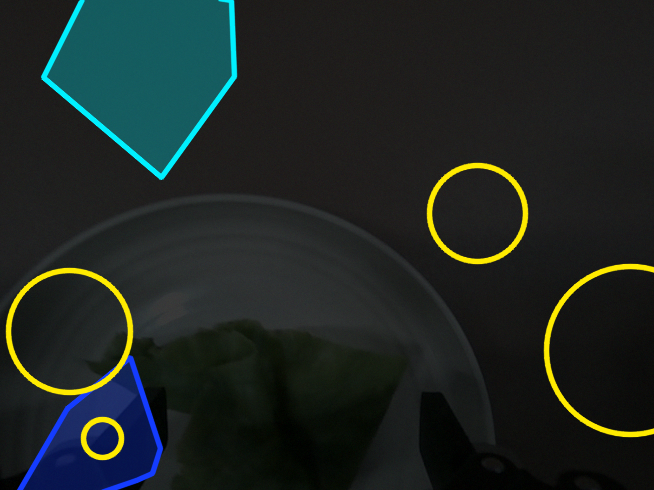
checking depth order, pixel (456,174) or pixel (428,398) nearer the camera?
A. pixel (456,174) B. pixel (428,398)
B.
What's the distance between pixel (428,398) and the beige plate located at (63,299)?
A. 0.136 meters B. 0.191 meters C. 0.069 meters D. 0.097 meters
A.
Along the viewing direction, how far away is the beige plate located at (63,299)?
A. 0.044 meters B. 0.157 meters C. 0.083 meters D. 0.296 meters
B.
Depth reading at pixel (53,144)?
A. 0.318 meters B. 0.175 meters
B.
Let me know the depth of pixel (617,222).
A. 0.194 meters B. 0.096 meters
A.
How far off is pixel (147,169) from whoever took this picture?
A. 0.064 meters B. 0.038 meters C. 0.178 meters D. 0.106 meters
C.
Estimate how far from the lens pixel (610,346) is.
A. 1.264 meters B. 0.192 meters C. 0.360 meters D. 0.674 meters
B.
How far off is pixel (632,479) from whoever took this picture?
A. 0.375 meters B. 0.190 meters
B.
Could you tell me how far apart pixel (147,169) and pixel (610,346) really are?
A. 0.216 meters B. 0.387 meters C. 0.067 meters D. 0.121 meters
A.
